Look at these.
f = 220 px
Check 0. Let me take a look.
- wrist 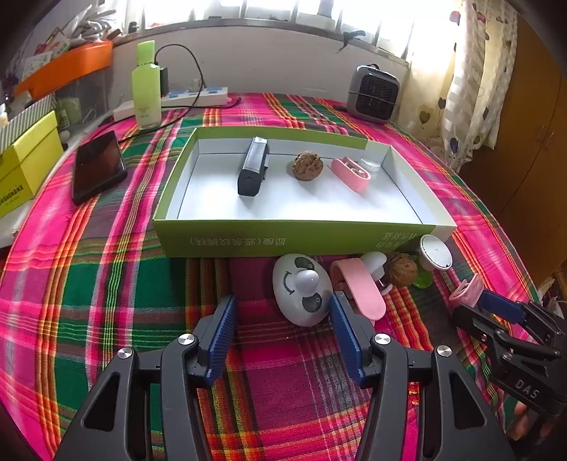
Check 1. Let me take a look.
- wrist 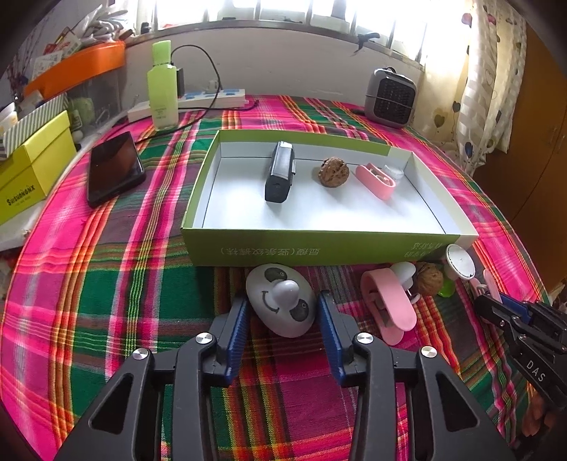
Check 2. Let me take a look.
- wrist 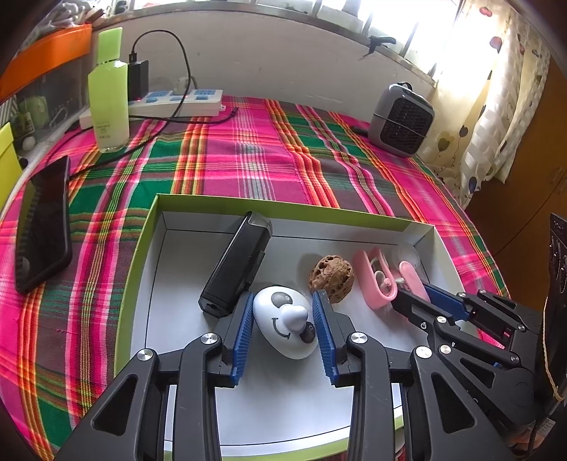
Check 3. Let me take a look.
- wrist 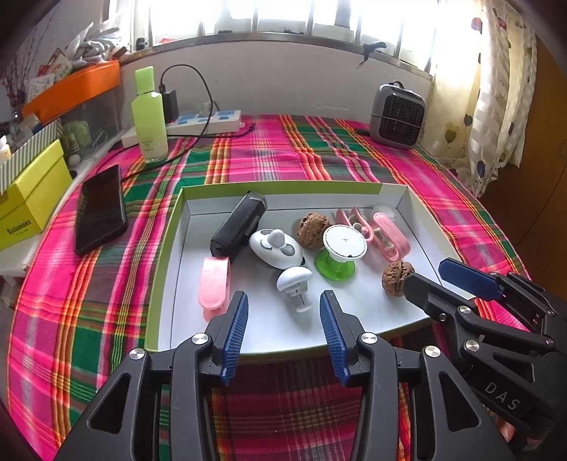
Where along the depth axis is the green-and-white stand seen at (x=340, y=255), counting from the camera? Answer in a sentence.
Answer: In this image, the depth of the green-and-white stand seen at (x=340, y=255) is roughly 14.6 cm.
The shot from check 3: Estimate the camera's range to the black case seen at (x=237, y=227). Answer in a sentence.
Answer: Looking through the camera, the black case seen at (x=237, y=227) is about 16.5 cm away.
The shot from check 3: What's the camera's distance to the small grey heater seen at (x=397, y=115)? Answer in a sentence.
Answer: The small grey heater seen at (x=397, y=115) sits 33.8 cm from the camera.
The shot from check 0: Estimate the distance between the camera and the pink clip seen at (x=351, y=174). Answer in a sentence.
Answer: The range from the camera to the pink clip seen at (x=351, y=174) is 20.9 cm.
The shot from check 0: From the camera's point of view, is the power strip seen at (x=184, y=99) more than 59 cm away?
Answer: no
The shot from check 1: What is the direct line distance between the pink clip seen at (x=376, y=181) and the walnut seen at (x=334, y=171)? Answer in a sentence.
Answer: The direct distance between the pink clip seen at (x=376, y=181) and the walnut seen at (x=334, y=171) works out to 4.9 cm.
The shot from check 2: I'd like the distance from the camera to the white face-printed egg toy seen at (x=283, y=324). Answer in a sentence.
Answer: The z-distance from the camera to the white face-printed egg toy seen at (x=283, y=324) is 10.4 cm.
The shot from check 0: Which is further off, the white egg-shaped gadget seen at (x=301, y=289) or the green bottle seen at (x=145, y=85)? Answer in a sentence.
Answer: Of the white egg-shaped gadget seen at (x=301, y=289) and the green bottle seen at (x=145, y=85), the one with the larger depth is the green bottle.
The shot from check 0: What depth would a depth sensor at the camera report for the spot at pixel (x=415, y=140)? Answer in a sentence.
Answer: The spot at pixel (x=415, y=140) is at a depth of 42.1 cm.
